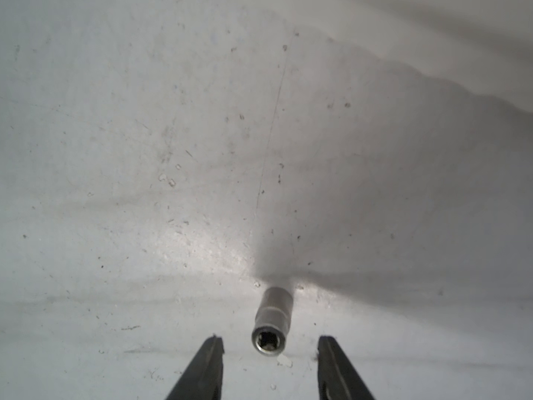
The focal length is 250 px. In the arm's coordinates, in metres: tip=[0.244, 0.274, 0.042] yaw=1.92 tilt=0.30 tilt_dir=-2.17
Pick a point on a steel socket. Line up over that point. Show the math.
Steel socket: pixel (272, 325)
Spot straight below the gripper: (275, 339)
Offset right in the picture ≈ -0.001 m
Offset up in the picture ≈ 0.006 m
Picture right, in the arm's axes = (cos(yaw), sin(yaw)) = (cos(1.92), sin(1.92)) = (-0.342, 0.940)
Picture up, in the arm's axes = (-sin(yaw), cos(yaw)) = (-0.940, -0.342)
Move = offset right * picture right + offset up * picture up = -0.001 * (-0.342, 0.940) + 0.006 * (-0.940, -0.342) = (-0.005, -0.003) m
Target = tip + move = (0.244, 0.274) + (-0.005, -0.003) = (0.239, 0.271) m
Distance to move = sqrt((-0.005)^2 + (-0.003)^2) = 0.006 m
Lined up already (within 0.02 m)? 0.006 < 0.02, so yes
